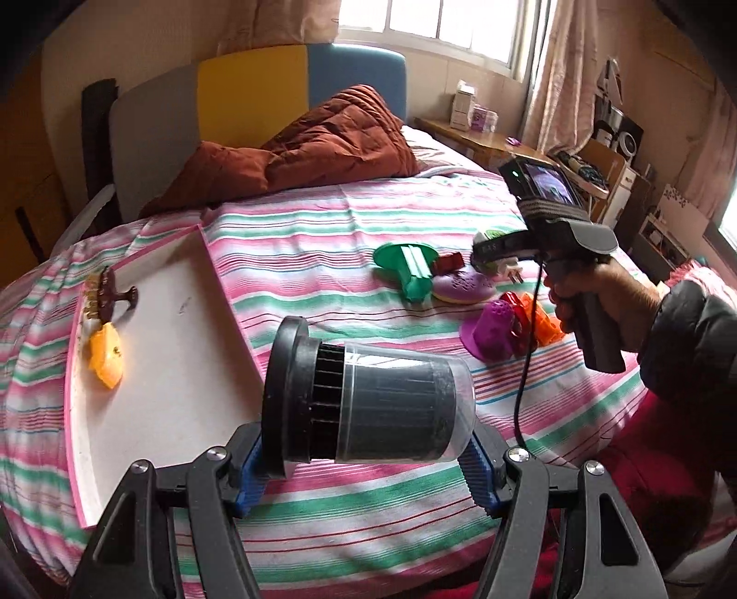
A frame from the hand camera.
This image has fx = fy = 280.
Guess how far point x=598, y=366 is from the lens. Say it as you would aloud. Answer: Seven inches.
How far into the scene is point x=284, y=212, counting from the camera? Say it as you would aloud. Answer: Fifteen inches.
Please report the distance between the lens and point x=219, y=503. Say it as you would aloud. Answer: Two inches.
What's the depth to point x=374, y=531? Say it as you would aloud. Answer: Six inches.
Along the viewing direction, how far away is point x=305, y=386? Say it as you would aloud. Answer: Three inches.
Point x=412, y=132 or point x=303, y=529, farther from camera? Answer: Point x=412, y=132.
